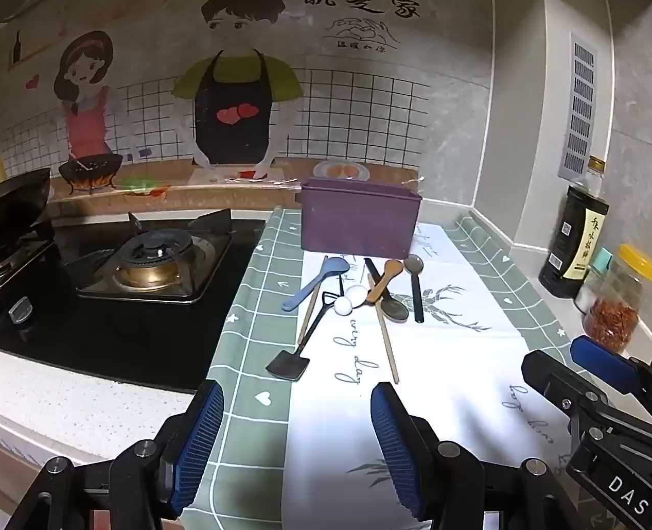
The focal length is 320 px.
The estimated depth of the surface at [285, 74] from the camera is 55.6 centimeters.
Out of the surface at [348, 153] and the surface at [94, 330], the one further from the camera is the surface at [348, 153].
In the comparison between the surface at [278, 520] and the surface at [548, 436], the closer to the camera is the surface at [278, 520].
The distance separating the surface at [285, 74] and the surface at [94, 330] is roughly 56.4 centimeters.
Judging by eye, the surface at [503, 323] is 39.0 centimeters from the camera.
